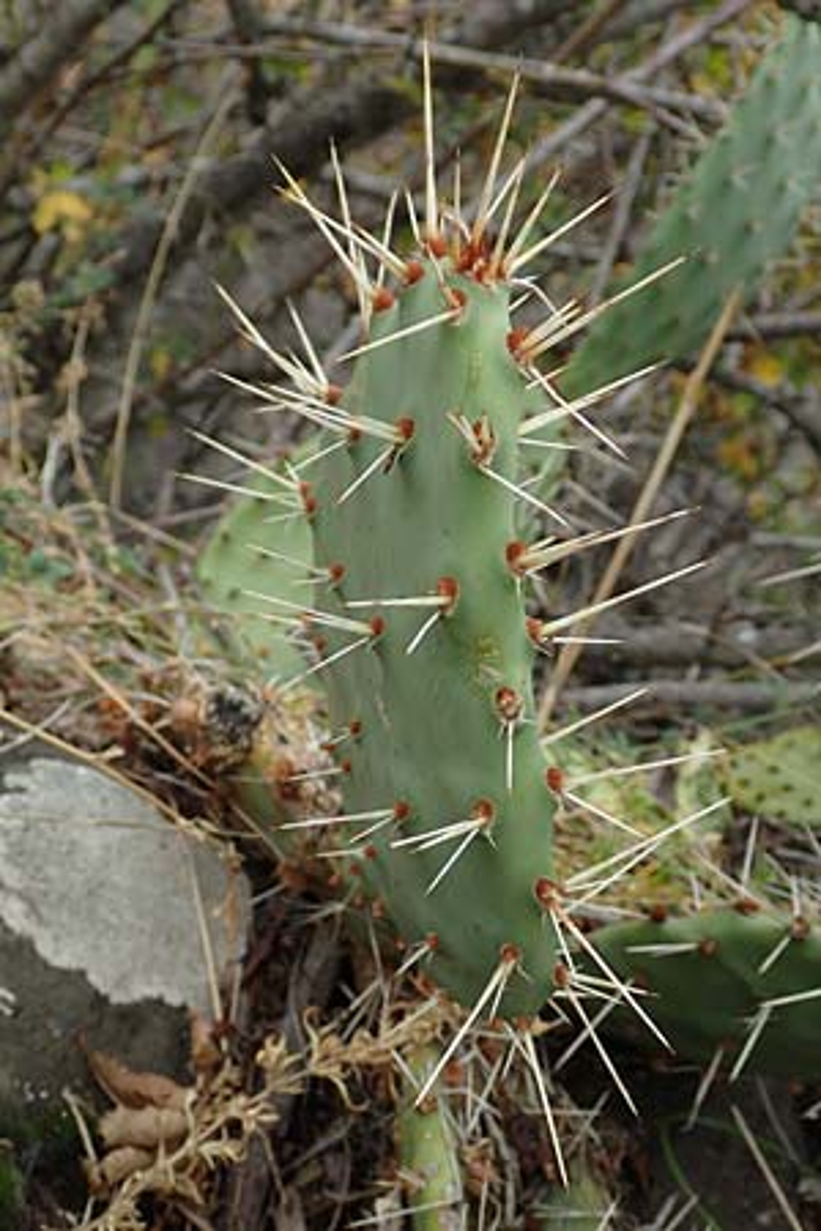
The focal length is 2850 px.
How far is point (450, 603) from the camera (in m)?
0.714
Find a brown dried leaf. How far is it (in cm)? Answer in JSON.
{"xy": [135, 1084], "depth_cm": 84.8}
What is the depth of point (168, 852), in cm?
90.7
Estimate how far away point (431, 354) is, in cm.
72.2
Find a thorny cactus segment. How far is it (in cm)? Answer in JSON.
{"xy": [439, 638], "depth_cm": 72.4}
